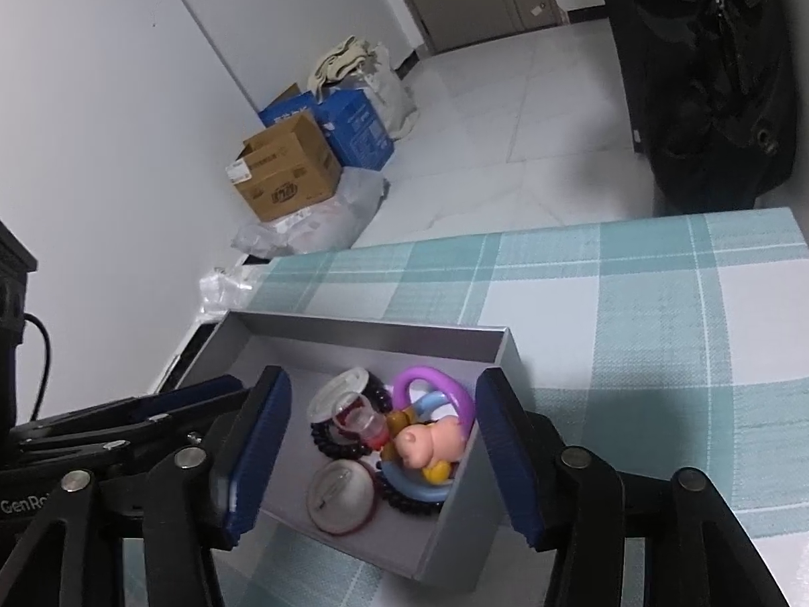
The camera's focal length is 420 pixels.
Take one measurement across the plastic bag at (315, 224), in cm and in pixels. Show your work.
Real size ≈ 43.4 cm
Opposite edges: (260, 257), (386, 184)
Size in pixels = √((386 − 260)² + (257 − 184)²) = 146 px
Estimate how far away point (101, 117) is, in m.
0.85
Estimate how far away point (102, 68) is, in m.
0.82
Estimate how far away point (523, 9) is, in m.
1.88
